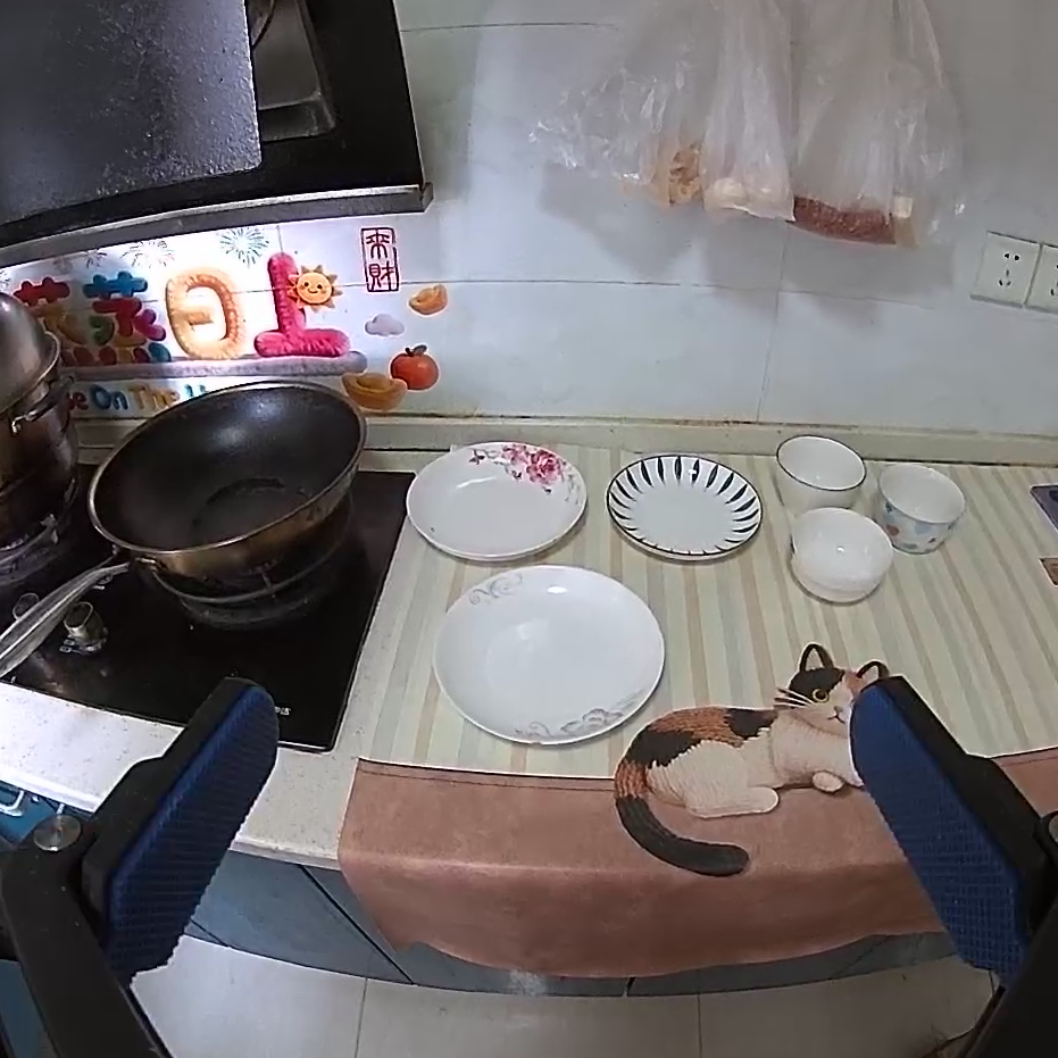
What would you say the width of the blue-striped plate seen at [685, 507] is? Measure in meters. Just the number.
0.181

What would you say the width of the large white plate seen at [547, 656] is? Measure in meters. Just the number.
0.216

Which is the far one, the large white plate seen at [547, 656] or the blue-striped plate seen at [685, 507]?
blue-striped plate

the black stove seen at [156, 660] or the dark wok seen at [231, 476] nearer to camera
black stove

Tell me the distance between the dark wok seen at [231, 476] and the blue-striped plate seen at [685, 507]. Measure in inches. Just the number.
21.3

